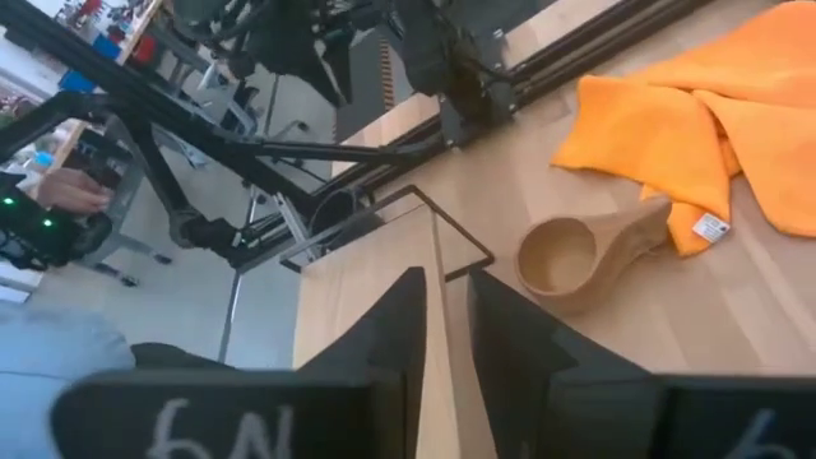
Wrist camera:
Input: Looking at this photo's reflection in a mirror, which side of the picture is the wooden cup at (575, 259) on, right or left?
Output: left
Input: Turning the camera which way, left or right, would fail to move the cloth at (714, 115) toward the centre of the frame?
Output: left
